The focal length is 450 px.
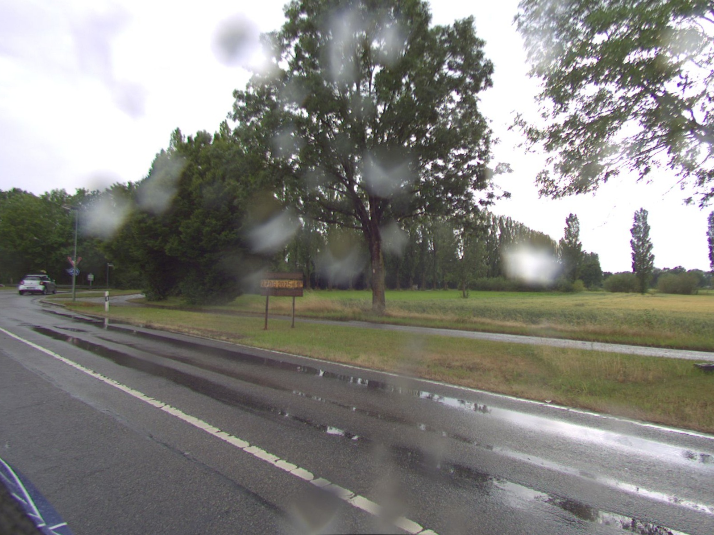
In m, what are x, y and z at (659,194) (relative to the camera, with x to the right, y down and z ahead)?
(9.34, -2.19, 13.37)

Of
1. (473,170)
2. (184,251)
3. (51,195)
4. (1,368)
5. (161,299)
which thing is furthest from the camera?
(51,195)

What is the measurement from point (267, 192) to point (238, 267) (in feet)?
25.2

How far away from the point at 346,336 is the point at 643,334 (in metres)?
8.87

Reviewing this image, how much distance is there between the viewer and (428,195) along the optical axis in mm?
19592

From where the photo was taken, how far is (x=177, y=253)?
2549cm

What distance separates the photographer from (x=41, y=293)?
113 ft

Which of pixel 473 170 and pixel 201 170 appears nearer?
pixel 473 170

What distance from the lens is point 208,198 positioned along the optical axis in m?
24.6

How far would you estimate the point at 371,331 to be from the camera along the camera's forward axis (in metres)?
13.8

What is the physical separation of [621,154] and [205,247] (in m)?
20.7

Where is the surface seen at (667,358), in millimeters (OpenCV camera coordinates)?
(6228, 1776, 8696)

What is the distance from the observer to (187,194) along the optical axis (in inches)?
1045

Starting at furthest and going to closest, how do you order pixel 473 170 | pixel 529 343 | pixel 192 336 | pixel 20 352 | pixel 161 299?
pixel 161 299, pixel 473 170, pixel 192 336, pixel 529 343, pixel 20 352

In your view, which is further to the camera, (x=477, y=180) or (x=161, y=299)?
(x=161, y=299)

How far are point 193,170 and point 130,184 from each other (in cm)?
934

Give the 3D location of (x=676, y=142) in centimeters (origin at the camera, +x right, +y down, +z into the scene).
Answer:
(593, -225, 802)

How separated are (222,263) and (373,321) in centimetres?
1093

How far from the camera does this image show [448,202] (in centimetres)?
1928

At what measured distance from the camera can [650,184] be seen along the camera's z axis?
9.55 m

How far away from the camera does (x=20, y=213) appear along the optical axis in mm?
62719

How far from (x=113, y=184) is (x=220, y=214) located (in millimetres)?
12221

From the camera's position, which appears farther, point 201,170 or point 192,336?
point 201,170
